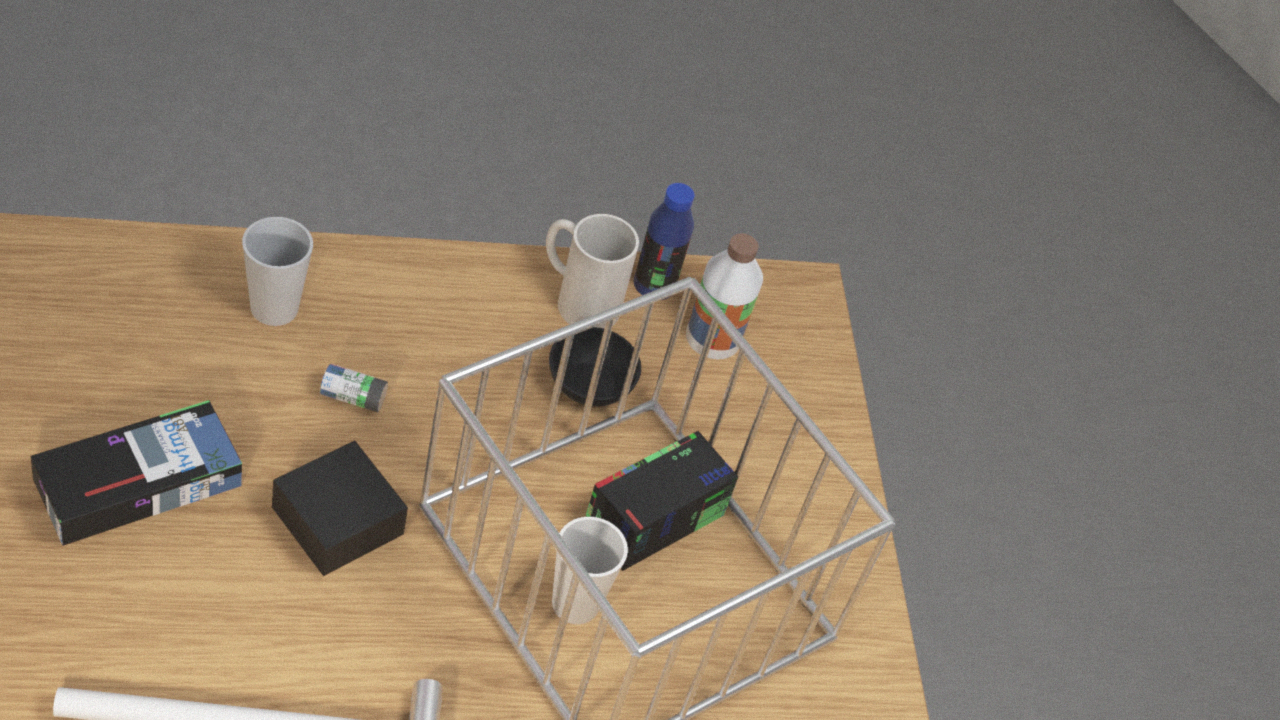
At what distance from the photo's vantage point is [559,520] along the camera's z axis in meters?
1.88

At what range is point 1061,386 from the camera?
132.72 inches

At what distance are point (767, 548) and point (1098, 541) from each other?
1429 millimetres

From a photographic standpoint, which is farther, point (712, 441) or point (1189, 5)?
point (1189, 5)

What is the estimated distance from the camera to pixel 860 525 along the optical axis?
194.6cm

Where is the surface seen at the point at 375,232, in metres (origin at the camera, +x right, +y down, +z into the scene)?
(-0.461, -0.222, 3.305)

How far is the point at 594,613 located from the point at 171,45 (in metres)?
2.06

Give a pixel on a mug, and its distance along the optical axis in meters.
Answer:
[593, 265], 1.965 meters

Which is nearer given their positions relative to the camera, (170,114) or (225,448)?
(225,448)

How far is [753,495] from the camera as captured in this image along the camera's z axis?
1.95 metres

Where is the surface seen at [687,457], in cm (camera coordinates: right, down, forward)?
(4.7, 9.6, 187.2)

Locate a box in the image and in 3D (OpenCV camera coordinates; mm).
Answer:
(136,472), at (-473, 106, 1781)

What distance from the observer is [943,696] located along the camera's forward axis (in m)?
2.92

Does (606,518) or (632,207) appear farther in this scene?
(632,207)

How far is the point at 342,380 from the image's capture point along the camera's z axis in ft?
6.24

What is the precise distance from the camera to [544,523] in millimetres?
1626

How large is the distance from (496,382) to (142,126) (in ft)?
5.33

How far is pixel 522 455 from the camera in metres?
1.91

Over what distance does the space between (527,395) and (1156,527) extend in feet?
5.25
